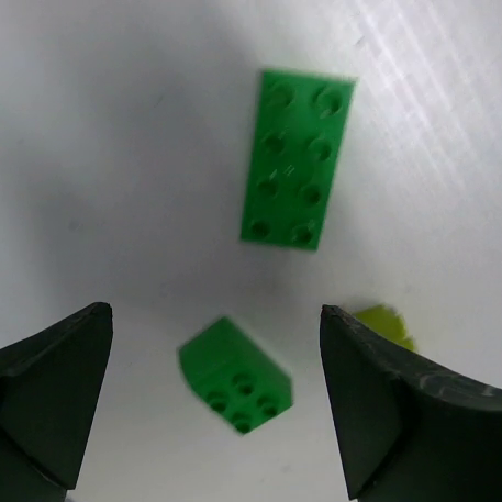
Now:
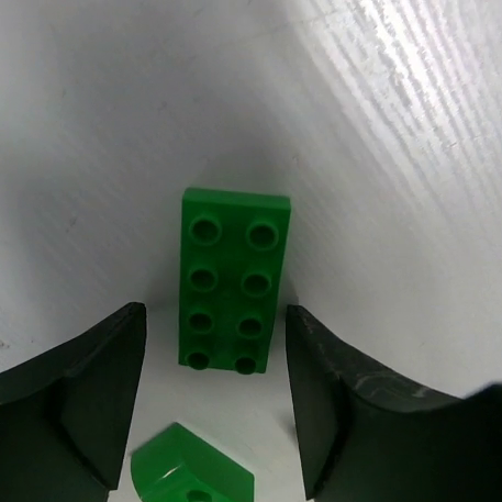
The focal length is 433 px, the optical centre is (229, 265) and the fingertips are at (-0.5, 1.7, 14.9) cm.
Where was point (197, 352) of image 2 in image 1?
[259, 221]
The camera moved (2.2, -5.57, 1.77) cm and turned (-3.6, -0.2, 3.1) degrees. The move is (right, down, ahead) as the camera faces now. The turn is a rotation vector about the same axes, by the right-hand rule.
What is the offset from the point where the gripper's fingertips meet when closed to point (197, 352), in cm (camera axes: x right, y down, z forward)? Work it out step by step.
Match in image 1: (259, 221)
Lens distortion: small
Without the rotation = (259, 221) rotated by (3.6, 0.2, -3.1) degrees = (258, 192)
Shift in y = 192 - 352 = -160 px
Pixels from centre = 192 - 265 = -73 px
Depth = (focal length × move down - pixels from centre × move ahead) / shift = (433 × (-5.57) - (-73) × 1.77) / (-160) = (-2411.81 - (-129.21)) / (-160) = -2282.6 / (-160) = 14.3 cm
Right of the camera = (x - centre x) × depth / focal length = (197 - 229) × 14.3 / 433 = -1.1 cm
Down from the camera = (y - centre y) × depth / focal length = (352 - 265) × 14.3 / 433 = 2.9 cm
From the fingertips = (right, down, depth) - fingertips = (-1.1, 2.9, 14.3) - (-0.5, 1.7, 14.9) = (-0.6, 1.2, -0.6) cm
If I closed now, would that point be between the fingertips? yes
